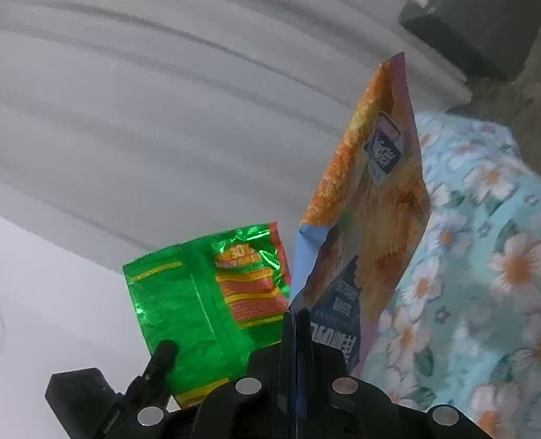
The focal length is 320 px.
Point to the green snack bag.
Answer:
(209,299)

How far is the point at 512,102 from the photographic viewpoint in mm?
775

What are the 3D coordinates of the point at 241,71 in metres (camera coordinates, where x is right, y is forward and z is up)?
(-0.116, 1.091, 0.550)

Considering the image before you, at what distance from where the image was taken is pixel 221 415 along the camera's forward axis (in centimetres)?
6.5

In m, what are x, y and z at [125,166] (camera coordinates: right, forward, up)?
(-0.660, 1.336, 0.248)

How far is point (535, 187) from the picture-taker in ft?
0.71

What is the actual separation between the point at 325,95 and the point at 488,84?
2.097 ft

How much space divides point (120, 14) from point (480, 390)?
1407 millimetres

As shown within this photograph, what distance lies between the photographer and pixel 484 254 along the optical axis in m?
0.23

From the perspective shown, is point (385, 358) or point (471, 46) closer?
point (385, 358)

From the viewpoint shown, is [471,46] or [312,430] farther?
[471,46]

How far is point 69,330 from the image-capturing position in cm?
134.2

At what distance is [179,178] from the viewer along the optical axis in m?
1.36

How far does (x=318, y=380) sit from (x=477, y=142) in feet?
1.20

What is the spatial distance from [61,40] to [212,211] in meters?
1.07

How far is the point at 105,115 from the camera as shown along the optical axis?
1195mm

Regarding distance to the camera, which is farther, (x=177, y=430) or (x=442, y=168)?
(x=442, y=168)

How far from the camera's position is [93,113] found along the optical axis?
1187mm
